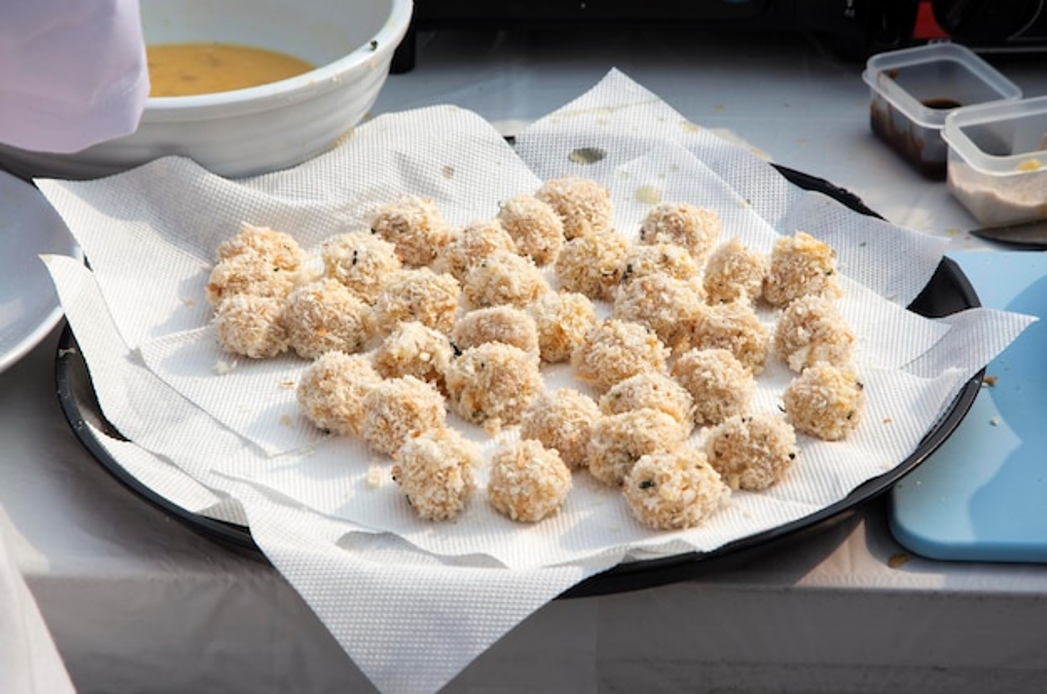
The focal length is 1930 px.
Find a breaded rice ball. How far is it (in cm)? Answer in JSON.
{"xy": [674, 490], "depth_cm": 71.9}
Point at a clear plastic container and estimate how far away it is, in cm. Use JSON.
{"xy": [929, 97], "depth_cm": 104.9}
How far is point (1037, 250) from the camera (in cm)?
94.0
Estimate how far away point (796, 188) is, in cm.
96.1
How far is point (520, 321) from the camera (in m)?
0.83
